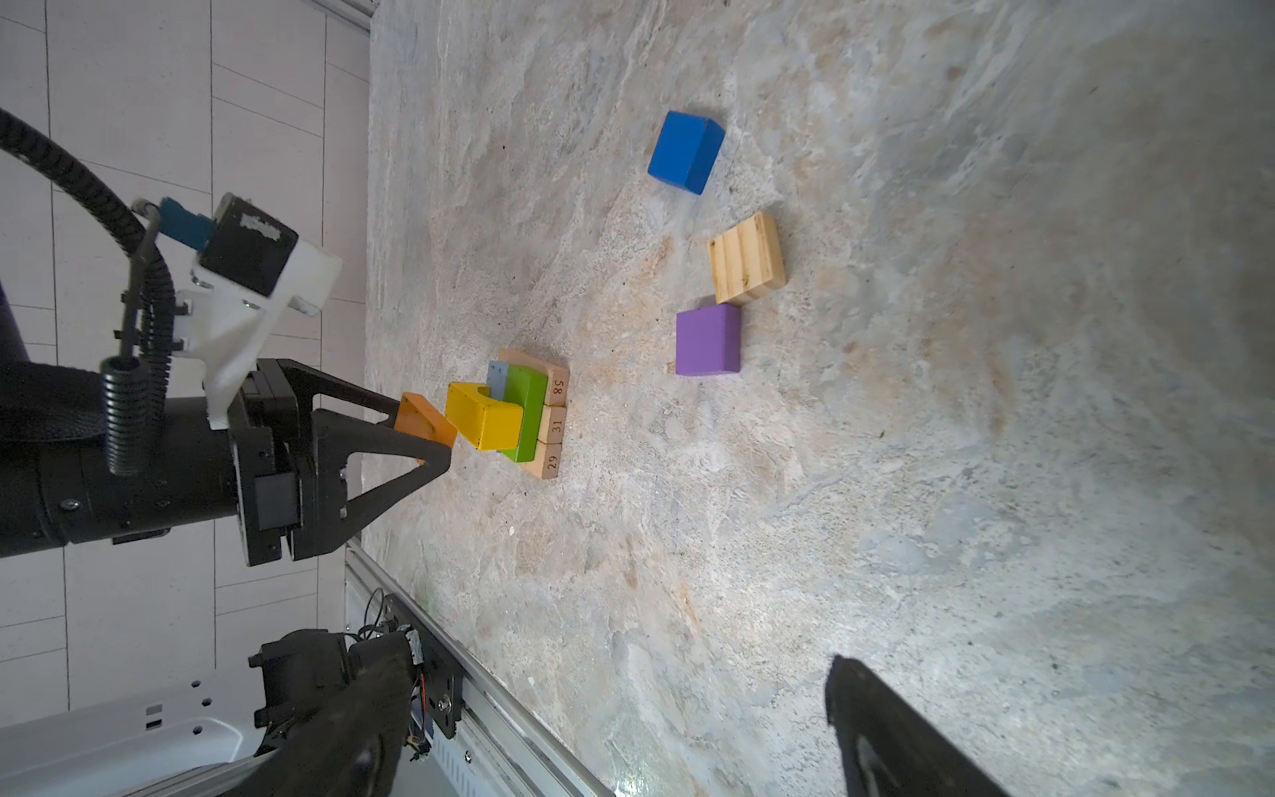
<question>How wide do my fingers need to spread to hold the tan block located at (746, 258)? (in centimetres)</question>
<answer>3 cm</answer>
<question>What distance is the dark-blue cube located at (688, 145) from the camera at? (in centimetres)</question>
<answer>23 cm</answer>
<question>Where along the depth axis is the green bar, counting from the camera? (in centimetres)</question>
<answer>31 cm</answer>
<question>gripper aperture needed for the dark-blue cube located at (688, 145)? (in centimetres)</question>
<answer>3 cm</answer>
